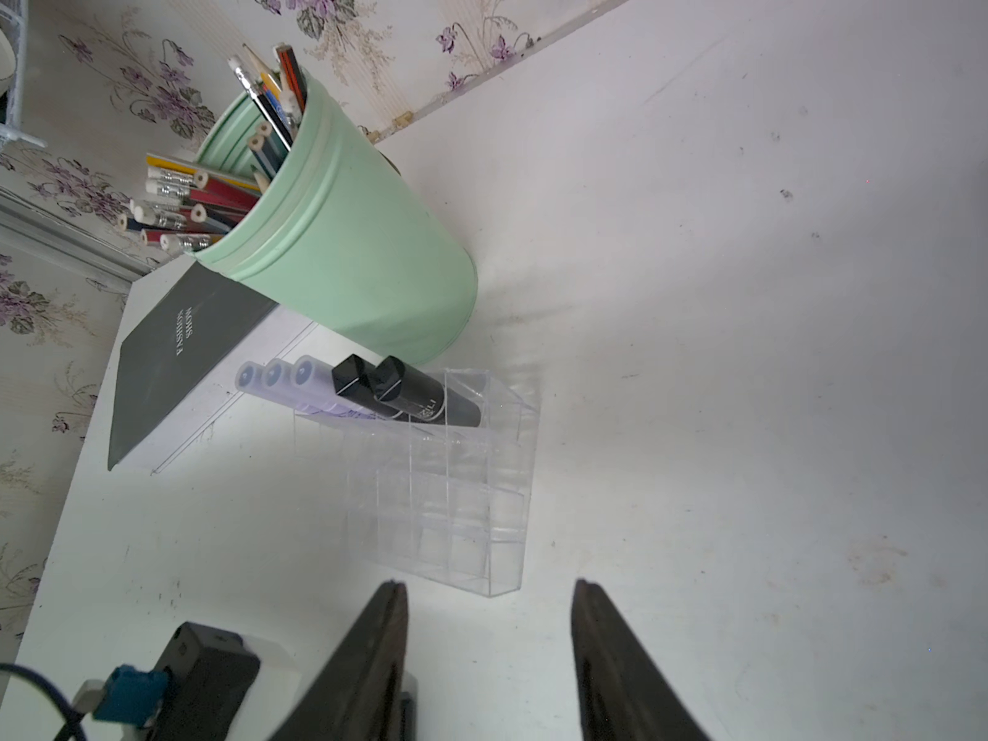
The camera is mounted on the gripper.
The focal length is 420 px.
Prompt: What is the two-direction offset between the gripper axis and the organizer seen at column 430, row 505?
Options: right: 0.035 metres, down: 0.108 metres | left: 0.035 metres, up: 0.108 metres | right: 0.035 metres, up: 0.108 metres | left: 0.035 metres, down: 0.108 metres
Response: left: 0.035 metres, down: 0.108 metres

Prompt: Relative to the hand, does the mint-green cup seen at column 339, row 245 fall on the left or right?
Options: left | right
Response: left

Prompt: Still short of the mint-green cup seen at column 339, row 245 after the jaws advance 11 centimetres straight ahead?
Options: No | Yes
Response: Yes

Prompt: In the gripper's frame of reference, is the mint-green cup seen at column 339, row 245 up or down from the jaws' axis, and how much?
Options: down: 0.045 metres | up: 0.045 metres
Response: up: 0.045 metres

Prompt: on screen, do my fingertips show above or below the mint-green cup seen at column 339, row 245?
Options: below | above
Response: below

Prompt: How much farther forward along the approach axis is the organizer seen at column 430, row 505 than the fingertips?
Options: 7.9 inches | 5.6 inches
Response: 5.6 inches

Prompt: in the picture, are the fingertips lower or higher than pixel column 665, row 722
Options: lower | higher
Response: higher

